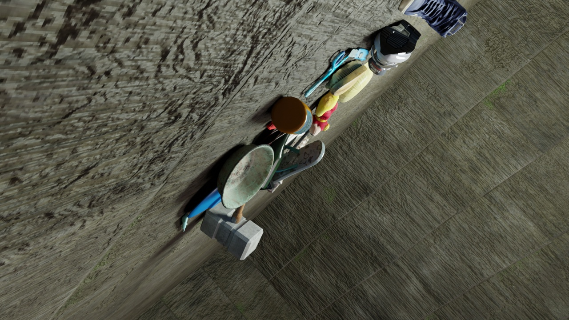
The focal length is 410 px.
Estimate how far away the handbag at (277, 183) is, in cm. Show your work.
Edge pixels: (305, 132), (268, 192)
Actual size across the view ~ 21.8 cm
Size in pixels = sqrt((305 - 268)**2 + (192 - 132)**2) = 70 px
Distance from the camera = focal length * actual size / size in pixels = 410 * 21.8 / 70 = 127.7 cm
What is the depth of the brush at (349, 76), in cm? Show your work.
Edge pixels: (329, 91), (361, 62)
Actual size across the view ~ 10.1 cm
Size in pixels = sqrt((361 - 329)**2 + (91 - 62)**2) = 43 px
Distance from the camera = focal length * actual size / size in pixels = 410 * 10.1 / 43 = 96.3 cm
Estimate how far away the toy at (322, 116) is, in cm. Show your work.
Edge pixels: (331, 93), (313, 136)
Actual size across the view ~ 12.7 cm
Size in pixels = sqrt((331 - 313)**2 + (136 - 93)**2) = 47 px
Distance from the camera = focal length * actual size / size in pixels = 410 * 12.7 / 47 = 110.8 cm
